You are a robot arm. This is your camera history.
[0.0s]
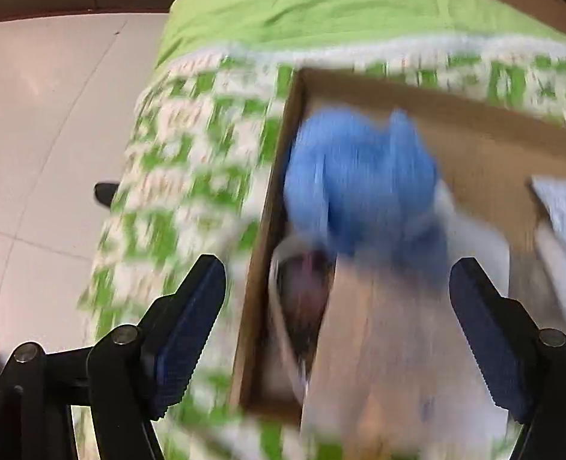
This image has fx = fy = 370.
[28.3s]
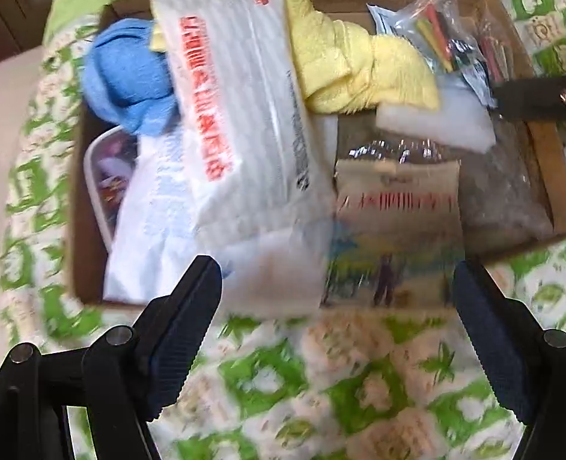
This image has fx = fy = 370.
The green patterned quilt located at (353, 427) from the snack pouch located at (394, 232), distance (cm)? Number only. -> 11.3
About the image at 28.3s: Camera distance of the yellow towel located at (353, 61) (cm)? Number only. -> 18.7
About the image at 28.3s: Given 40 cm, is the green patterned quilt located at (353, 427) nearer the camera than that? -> yes
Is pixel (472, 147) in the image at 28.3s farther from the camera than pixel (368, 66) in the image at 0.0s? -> no
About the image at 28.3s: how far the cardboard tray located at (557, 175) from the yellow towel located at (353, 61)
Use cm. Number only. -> 15.2
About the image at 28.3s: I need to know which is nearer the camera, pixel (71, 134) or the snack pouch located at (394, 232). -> snack pouch located at (394, 232)
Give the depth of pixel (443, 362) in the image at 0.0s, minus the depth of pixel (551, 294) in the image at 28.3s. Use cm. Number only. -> -3.3
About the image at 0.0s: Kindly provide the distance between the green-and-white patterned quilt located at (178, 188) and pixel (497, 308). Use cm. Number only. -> 21.0
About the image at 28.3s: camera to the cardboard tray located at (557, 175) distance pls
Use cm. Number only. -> 18.9
